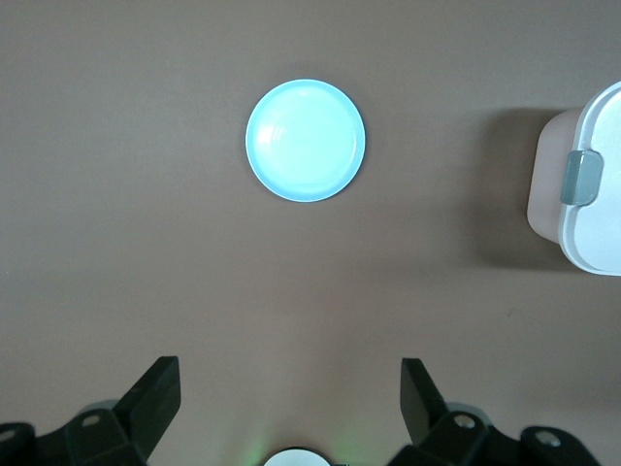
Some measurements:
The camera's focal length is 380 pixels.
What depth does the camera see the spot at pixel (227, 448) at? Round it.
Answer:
72 cm
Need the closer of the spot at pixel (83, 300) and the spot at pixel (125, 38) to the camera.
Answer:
the spot at pixel (125, 38)
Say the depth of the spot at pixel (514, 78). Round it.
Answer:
57 cm
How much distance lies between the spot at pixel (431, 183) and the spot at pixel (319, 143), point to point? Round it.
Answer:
19 cm
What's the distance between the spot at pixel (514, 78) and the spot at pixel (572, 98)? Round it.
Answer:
10 cm
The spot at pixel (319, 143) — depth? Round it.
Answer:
59 cm
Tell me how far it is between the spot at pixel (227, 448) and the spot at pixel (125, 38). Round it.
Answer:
74 cm
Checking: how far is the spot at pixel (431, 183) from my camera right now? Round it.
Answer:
61 cm
